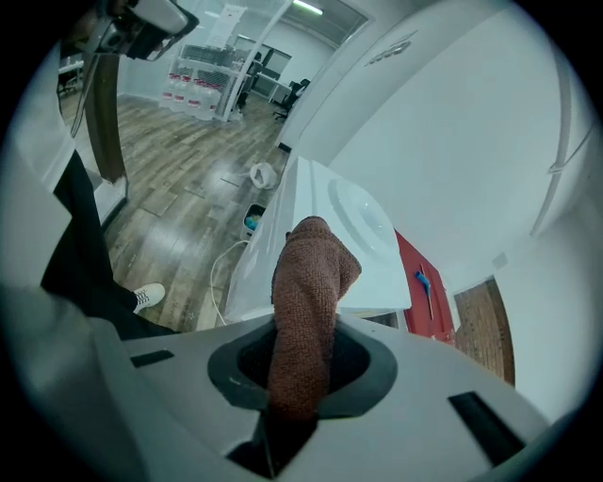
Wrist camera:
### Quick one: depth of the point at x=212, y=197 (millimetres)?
1003 mm.

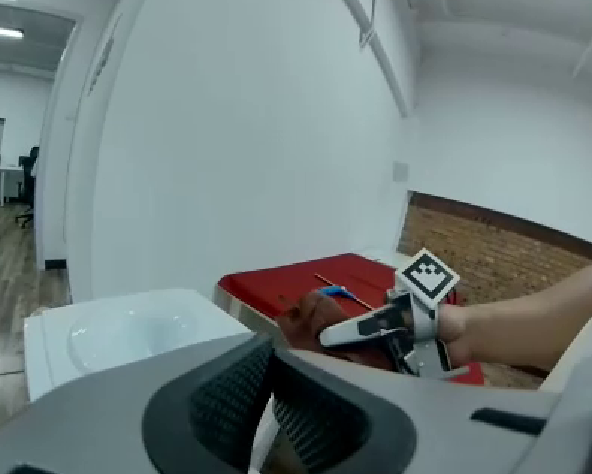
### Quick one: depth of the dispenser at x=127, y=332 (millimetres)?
221 mm.

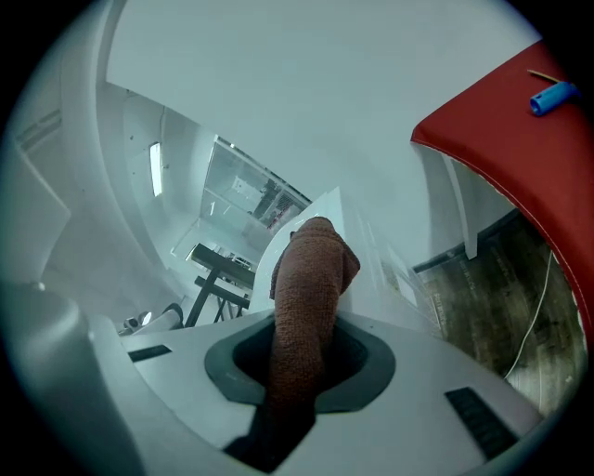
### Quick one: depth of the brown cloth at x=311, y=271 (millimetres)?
80 mm.

